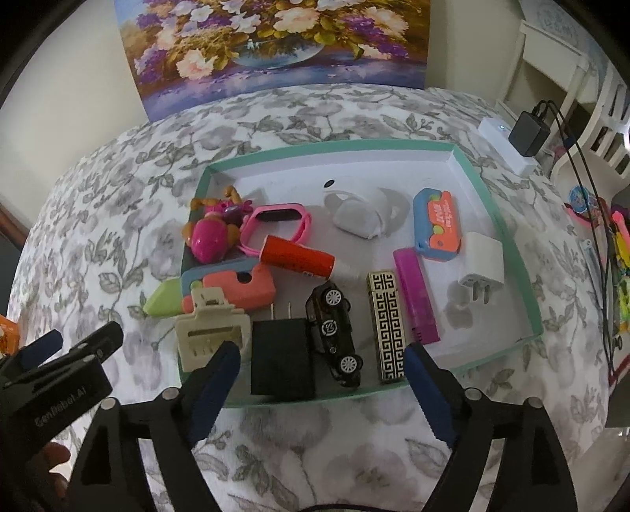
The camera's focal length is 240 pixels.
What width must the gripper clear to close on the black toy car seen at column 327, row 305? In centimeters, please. 3 cm
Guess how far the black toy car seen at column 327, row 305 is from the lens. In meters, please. 0.16 m
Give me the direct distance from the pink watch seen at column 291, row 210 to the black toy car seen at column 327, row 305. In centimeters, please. 9 cm
